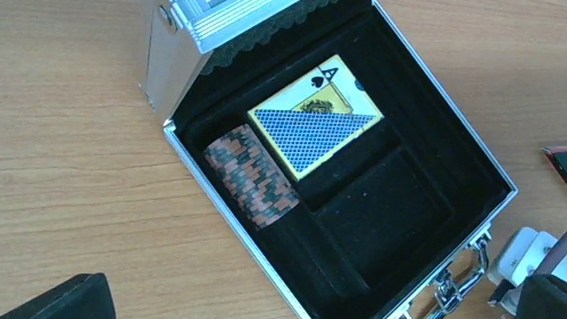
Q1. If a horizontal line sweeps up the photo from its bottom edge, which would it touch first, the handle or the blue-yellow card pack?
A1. the handle

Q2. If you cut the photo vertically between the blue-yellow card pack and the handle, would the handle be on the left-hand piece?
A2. no

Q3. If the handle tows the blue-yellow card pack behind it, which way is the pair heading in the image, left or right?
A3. right

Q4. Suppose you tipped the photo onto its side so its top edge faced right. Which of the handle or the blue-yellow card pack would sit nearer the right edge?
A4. the blue-yellow card pack

